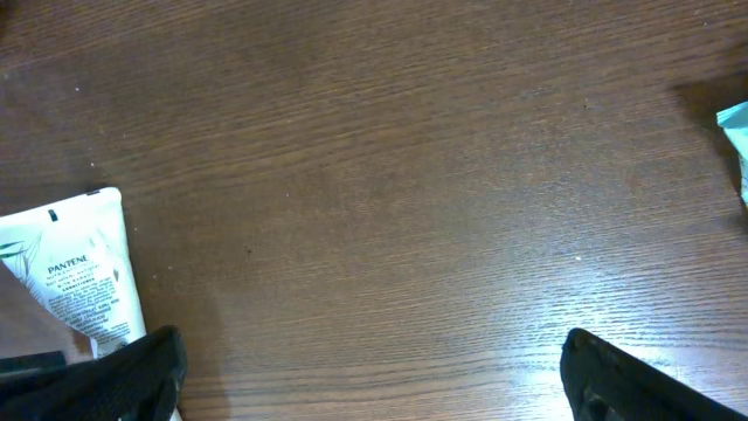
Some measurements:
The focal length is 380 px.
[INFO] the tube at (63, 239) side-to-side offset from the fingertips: left by 195 millimetres
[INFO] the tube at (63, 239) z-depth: 238 millimetres
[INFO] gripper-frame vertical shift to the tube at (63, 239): down by 45 millimetres
